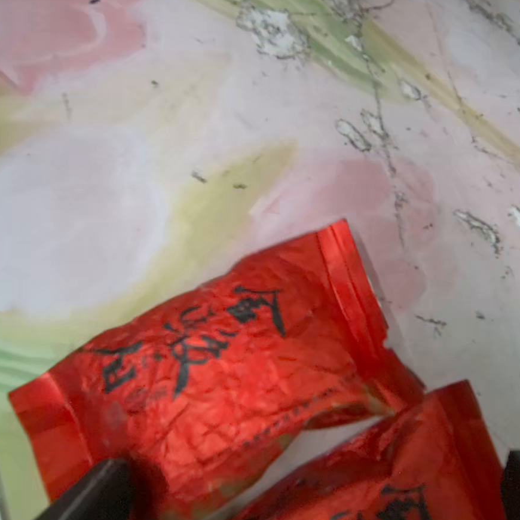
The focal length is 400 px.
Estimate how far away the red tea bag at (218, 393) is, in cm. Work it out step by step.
Actual size ~ 4.6 cm
Edge pixels: (162, 304), (266, 468)
Size in the image = sqrt((266 - 162)**2 + (468 - 304)**2) = 194 px
Depth = focal length * actual size / size in the image = 400 * 4.6 / 194 = 9.5 cm
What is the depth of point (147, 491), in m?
0.091
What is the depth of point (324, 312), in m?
0.109
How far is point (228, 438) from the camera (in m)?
0.092
